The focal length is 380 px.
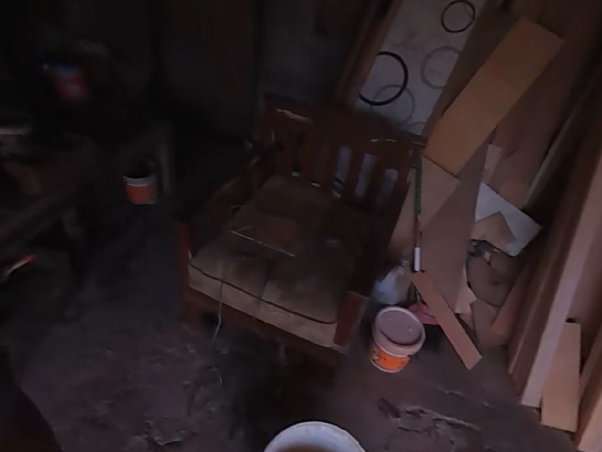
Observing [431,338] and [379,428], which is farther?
[431,338]

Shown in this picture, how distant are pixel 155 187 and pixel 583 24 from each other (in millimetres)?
2022

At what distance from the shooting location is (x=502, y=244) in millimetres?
1803

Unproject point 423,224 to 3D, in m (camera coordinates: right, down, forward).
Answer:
(0.547, -0.005, 1.701)

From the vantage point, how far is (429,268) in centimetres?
171.9

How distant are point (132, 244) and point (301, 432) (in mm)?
1110

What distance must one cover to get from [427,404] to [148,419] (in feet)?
3.32

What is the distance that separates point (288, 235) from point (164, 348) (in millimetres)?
669

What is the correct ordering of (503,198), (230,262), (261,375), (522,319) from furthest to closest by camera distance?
(503,198) > (522,319) > (261,375) > (230,262)

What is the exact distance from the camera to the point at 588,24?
146.7 centimetres

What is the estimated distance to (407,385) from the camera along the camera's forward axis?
148.8cm

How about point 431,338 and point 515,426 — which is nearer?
point 515,426

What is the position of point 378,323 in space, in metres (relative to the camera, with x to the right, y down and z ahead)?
(0.298, 0.376, 1.462)

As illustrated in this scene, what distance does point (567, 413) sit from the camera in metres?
1.43

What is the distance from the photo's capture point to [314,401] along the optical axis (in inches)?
53.32

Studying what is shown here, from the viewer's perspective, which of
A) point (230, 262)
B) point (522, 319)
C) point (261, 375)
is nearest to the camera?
point (230, 262)

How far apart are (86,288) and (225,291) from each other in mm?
713

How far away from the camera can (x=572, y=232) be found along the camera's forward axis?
1588mm

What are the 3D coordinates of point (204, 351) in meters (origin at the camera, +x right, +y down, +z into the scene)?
(-0.382, 0.496, 1.497)

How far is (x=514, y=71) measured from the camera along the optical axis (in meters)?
1.63

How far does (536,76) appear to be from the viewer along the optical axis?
162.5cm

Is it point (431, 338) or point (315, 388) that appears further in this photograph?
point (431, 338)

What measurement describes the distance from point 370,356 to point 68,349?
1153mm
